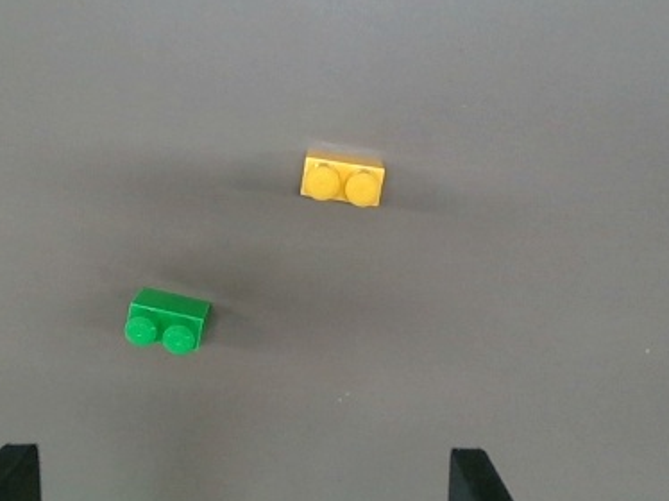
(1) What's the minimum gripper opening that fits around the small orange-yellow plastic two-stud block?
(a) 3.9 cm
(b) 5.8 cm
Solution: a
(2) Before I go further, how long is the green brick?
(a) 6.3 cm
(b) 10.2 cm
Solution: a
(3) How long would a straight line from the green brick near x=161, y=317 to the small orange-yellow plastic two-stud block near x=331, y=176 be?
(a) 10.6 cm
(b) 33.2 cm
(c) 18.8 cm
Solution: c
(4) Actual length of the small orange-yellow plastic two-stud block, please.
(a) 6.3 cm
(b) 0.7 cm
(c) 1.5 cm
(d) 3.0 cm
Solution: a
